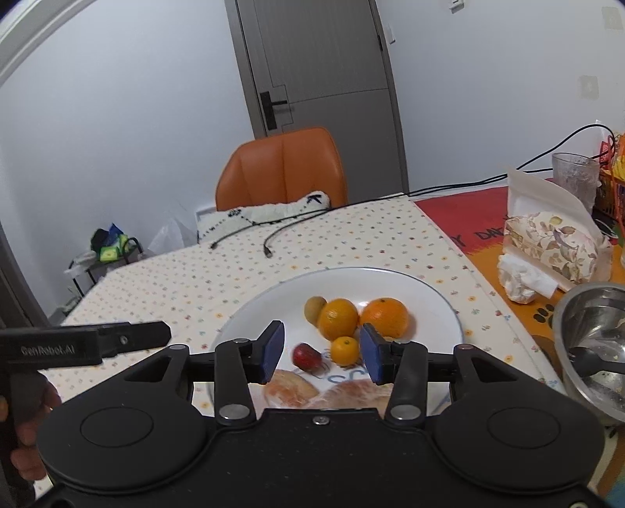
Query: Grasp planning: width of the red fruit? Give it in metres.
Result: 0.027
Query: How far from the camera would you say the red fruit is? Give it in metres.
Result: 0.227
